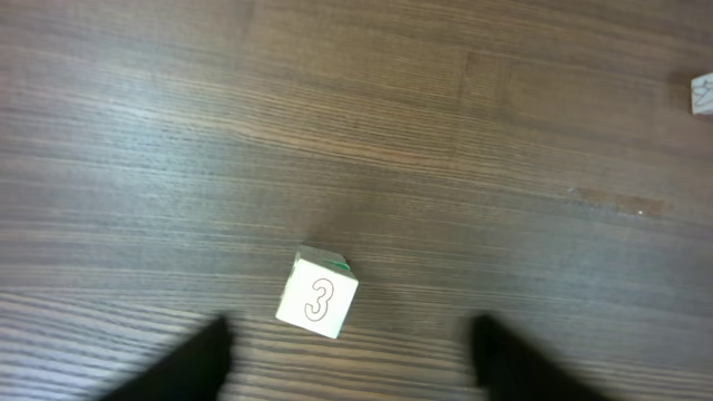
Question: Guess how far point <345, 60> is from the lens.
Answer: 0.268 metres

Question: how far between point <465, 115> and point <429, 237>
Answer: 0.099 metres

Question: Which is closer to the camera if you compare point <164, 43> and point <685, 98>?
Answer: point <164, 43>

